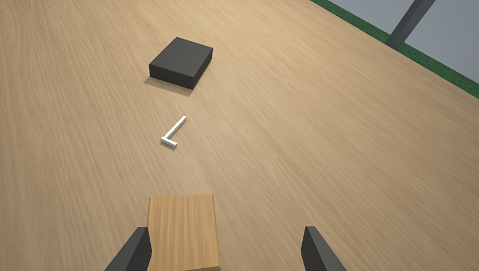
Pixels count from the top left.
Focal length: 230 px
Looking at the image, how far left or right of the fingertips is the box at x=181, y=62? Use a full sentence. The lateral move that lines the hand up with the box at x=181, y=62 is 6.6 centimeters left.
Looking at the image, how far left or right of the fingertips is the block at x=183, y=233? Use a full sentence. The lateral move that lines the hand up with the block at x=183, y=233 is 3.2 centimeters left.
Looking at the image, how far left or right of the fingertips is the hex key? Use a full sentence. The lateral move that lines the hand up with the hex key is 6.4 centimeters left.
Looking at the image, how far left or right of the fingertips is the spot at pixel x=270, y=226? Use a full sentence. The lateral move that lines the hand up with the spot at pixel x=270, y=226 is 3.6 centimeters right.
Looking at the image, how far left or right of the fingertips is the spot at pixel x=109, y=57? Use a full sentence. The lateral move that lines the hand up with the spot at pixel x=109, y=57 is 17.0 centimeters left.
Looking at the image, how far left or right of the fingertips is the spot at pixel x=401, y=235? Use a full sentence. The lateral move that lines the hand up with the spot at pixel x=401, y=235 is 17.3 centimeters right.
